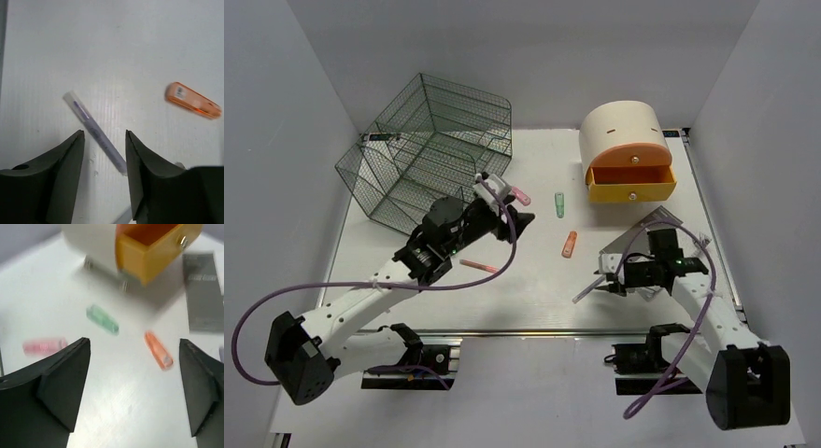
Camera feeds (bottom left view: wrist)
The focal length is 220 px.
Depth-wise, along the approach, the orange highlighter near 158,349 lies in front of the fingers by 0.149 m.
The lateral shift required before the jaws line up with the orange highlighter near 158,349 is 0.039 m to the right.
